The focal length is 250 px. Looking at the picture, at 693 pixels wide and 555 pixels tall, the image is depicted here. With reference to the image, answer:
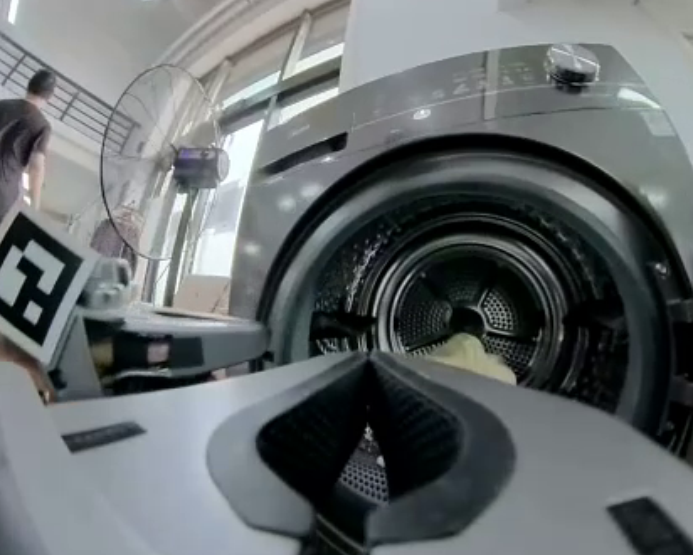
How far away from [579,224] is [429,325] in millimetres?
534

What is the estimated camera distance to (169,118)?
3359mm

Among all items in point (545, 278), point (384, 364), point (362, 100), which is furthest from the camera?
point (545, 278)

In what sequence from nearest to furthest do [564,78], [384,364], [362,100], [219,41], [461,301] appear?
[384,364], [564,78], [362,100], [461,301], [219,41]

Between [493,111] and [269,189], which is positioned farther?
[269,189]

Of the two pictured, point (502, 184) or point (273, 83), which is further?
point (273, 83)

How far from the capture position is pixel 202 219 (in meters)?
2.331

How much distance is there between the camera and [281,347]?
31.9cm

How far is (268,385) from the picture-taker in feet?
0.274

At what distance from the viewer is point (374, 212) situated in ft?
0.913

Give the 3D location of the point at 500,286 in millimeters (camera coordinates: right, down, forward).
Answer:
(397, 37, 600)

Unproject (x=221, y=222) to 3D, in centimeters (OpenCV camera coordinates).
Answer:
(-115.8, -46.6, 218.4)

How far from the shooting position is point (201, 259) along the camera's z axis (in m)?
2.269

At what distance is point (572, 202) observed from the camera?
179 millimetres

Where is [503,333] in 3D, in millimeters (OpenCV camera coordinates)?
(392, 157, 584)

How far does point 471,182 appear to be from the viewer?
0.752 ft

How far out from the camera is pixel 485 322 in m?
0.609

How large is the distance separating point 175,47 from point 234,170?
341.3 centimetres

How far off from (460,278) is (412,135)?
1.638 feet

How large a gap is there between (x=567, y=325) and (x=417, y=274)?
0.408 metres

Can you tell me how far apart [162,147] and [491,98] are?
479.3cm

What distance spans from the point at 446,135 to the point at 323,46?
297.1 cm

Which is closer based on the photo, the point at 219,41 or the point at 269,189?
the point at 269,189
